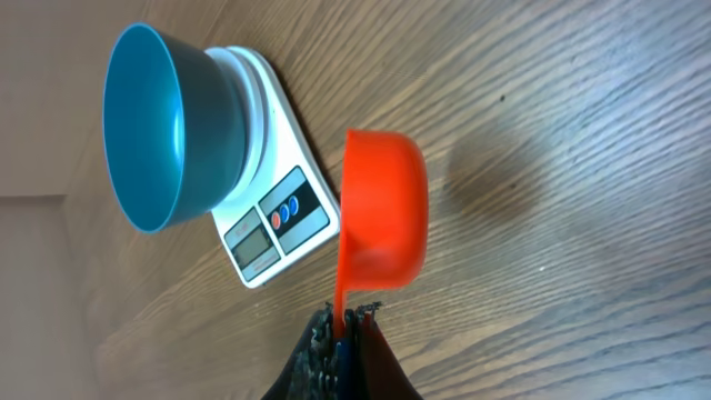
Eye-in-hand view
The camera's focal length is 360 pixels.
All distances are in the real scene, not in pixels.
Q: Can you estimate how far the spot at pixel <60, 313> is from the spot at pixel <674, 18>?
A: 43.6 inches.
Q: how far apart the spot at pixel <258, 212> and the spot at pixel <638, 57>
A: 11.3 inches.
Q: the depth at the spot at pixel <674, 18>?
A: 6.3 inches.
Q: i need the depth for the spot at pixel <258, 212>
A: 13.1 inches.
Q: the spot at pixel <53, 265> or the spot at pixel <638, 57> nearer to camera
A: The spot at pixel <638, 57>.
